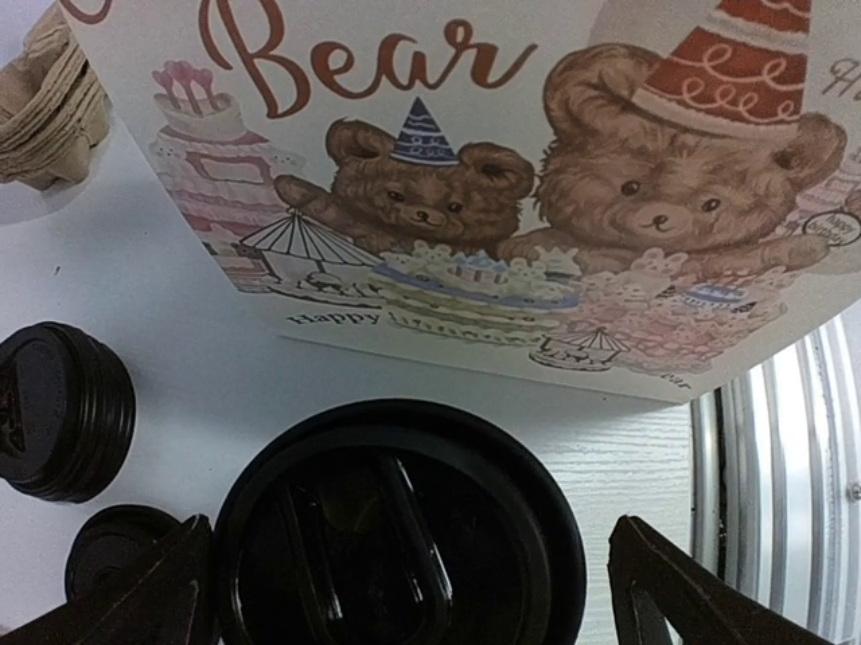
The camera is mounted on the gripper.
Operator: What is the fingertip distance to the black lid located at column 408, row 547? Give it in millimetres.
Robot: 7
